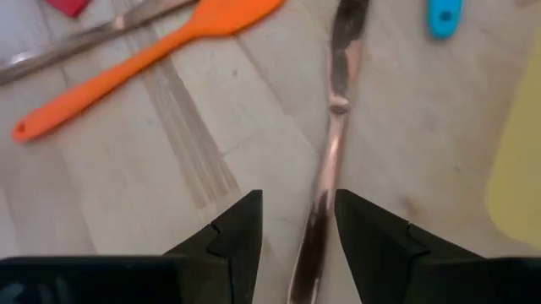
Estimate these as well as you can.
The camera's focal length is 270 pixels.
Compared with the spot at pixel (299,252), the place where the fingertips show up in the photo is higher.
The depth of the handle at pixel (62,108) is 18.6 centimeters.
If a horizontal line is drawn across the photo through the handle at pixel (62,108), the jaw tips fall below it.
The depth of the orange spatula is 17.9 centimeters.
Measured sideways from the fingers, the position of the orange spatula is 4.3 centimeters left.
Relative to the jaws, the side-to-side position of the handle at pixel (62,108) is 15.4 centimeters left.
